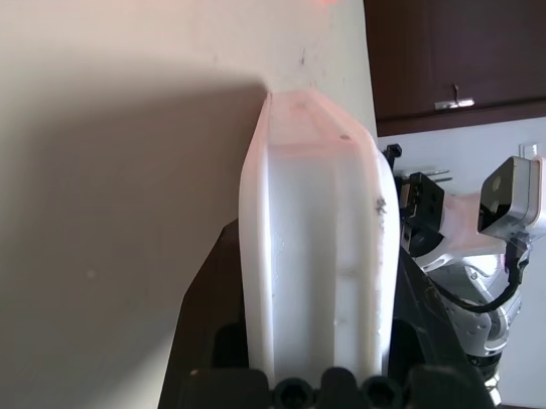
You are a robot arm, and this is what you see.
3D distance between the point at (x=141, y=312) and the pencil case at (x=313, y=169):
9.7 centimeters
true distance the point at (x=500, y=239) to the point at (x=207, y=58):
20.7 centimeters
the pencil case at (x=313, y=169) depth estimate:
6.8 centimeters
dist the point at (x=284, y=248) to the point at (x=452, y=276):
29.7 centimeters
